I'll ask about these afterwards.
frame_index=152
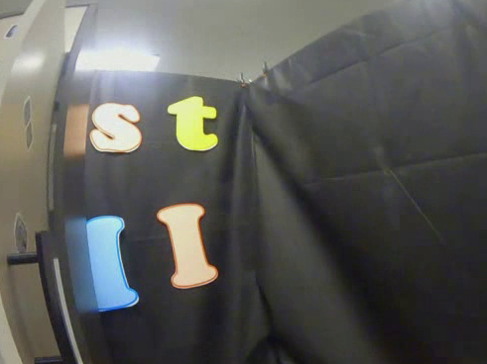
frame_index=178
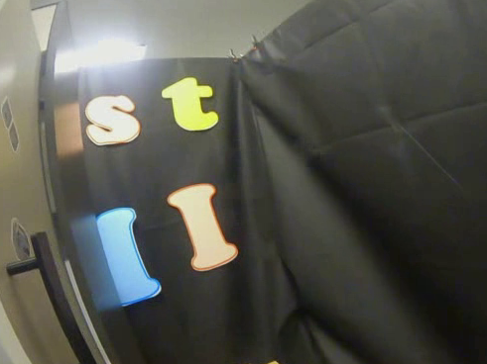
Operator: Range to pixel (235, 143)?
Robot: 123.0 centimetres.
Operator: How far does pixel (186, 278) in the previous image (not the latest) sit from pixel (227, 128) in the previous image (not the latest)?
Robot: 71.1 centimetres.
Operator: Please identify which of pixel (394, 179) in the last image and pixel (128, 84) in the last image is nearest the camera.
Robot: Pixel (394, 179) in the last image.
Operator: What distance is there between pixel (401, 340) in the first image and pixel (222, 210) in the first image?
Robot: 79.5 centimetres.
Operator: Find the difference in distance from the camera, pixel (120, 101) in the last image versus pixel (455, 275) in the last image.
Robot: 50.1 centimetres.
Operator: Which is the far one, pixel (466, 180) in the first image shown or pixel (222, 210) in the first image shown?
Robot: Pixel (222, 210) in the first image shown.
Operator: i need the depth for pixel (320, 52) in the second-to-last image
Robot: 98.2 centimetres.
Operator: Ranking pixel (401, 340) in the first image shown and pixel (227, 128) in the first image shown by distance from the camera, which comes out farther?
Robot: Pixel (227, 128) in the first image shown.
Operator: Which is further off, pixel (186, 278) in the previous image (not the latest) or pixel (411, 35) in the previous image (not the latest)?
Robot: Pixel (186, 278) in the previous image (not the latest).
